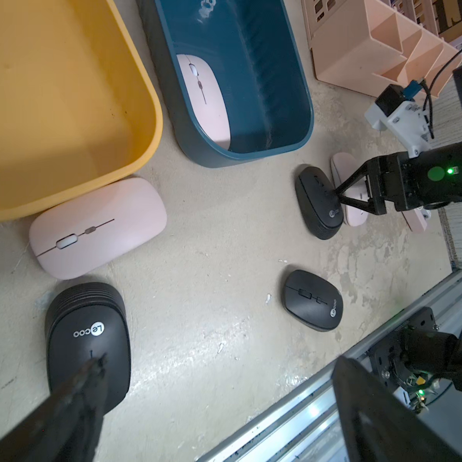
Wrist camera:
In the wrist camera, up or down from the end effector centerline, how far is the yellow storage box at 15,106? 73 mm up
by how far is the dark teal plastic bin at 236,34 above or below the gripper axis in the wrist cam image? 144 mm up
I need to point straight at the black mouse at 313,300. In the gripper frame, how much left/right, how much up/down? 105 mm right; 133 mm down
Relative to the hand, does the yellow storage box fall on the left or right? left
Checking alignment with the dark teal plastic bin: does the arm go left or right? right
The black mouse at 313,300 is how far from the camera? roughly 317 mm
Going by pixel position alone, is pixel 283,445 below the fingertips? yes
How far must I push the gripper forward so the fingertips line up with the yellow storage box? roughly 170 mm
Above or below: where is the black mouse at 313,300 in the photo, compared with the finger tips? above
